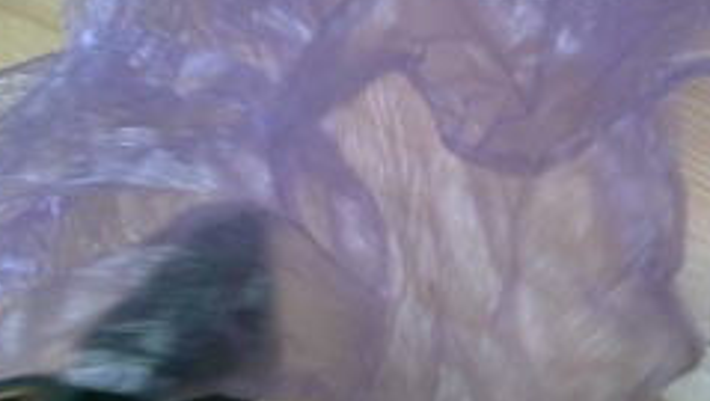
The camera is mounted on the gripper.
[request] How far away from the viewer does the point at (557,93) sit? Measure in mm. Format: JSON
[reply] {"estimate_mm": 112}
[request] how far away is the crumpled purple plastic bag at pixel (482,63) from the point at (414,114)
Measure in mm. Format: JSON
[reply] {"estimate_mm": 18}
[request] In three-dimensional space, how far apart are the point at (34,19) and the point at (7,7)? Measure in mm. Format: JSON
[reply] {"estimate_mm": 9}
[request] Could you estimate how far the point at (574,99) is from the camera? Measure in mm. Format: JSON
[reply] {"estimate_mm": 112}
